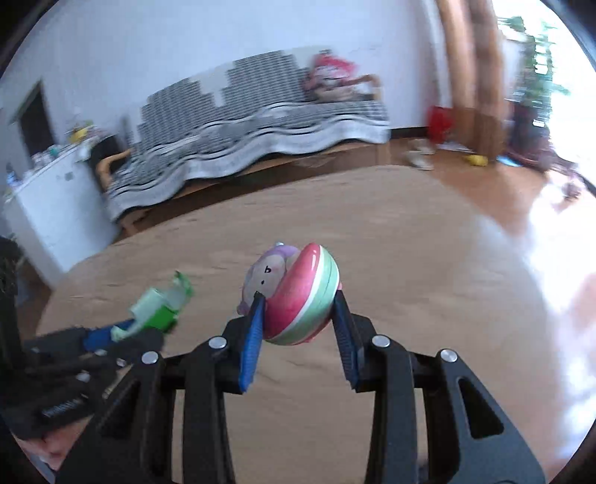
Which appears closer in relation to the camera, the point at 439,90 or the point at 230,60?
the point at 230,60

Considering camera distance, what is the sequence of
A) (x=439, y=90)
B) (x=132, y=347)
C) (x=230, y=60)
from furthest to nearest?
1. (x=439, y=90)
2. (x=230, y=60)
3. (x=132, y=347)

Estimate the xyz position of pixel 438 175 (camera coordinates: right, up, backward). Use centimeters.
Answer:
(91.2, 44.8, -125.0)

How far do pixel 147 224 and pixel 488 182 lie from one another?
249.6 cm

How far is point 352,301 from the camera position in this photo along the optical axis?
256 millimetres

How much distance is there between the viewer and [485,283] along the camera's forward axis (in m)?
0.222

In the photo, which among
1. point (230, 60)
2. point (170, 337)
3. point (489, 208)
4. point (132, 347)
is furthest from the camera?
point (230, 60)

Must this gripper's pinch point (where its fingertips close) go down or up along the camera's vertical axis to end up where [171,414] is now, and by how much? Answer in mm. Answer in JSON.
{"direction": "down", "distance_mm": 26}

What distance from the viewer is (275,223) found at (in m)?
0.398

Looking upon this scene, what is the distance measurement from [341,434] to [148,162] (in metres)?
1.386

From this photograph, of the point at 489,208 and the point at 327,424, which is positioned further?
the point at 489,208

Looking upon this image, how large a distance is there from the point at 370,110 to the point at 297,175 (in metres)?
0.699

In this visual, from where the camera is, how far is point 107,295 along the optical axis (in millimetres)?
340

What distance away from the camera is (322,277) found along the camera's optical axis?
117 millimetres

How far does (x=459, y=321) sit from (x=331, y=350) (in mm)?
150

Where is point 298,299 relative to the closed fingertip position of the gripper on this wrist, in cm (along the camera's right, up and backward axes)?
(-0.1, 1.0, 2.0)

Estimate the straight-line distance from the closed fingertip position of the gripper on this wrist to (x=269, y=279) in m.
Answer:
0.025

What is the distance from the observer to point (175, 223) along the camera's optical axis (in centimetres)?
47.8

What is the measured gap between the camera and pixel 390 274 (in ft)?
0.890

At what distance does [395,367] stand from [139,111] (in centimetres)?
190.9

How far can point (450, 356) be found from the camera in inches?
2.49

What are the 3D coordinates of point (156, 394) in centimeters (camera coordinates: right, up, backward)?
(-4.7, -5.0, -5.3)

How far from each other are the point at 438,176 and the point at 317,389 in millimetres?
1497

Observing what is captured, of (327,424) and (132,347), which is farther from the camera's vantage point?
(327,424)

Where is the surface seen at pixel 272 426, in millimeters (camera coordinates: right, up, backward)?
(-25, -172, -164)

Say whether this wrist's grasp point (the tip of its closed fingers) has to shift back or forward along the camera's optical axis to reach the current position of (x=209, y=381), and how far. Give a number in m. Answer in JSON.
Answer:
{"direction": "back", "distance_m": 0.070}

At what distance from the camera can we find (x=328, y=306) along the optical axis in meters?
0.113
